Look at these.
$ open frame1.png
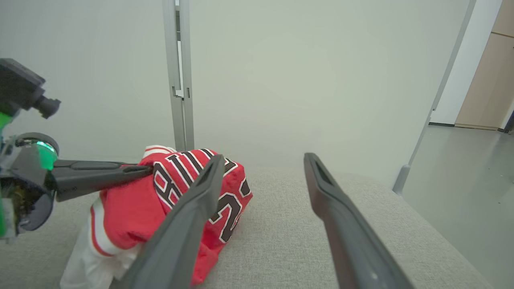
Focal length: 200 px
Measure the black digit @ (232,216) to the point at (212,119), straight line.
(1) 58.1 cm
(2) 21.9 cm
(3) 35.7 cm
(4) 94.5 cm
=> 1
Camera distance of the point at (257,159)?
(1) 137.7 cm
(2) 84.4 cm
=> 2
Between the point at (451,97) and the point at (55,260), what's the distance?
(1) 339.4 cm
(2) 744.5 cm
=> 1
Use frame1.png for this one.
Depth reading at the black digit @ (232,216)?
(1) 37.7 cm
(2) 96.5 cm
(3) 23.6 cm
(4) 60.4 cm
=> 3
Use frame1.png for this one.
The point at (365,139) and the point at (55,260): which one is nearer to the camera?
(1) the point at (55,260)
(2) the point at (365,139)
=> 1
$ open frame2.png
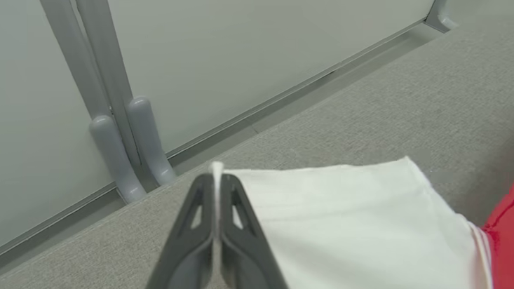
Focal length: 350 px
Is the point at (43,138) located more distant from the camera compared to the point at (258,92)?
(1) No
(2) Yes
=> 1
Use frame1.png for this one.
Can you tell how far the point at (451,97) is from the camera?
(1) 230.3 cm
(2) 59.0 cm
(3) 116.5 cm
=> 1
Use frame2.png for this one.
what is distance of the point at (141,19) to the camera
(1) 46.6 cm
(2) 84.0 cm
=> 1
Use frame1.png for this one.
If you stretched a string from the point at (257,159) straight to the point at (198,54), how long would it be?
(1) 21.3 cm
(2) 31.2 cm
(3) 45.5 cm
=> 3
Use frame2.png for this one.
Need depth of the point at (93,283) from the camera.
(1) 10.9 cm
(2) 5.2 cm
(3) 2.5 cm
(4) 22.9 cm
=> 4
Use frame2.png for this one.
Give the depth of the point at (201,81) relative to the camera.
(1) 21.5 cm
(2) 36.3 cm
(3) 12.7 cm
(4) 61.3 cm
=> 4
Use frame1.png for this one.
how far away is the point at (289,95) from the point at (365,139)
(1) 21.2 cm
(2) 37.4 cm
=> 2
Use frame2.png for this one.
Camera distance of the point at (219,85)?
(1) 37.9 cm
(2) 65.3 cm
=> 2
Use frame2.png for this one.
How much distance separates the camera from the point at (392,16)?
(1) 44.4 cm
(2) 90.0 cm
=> 2
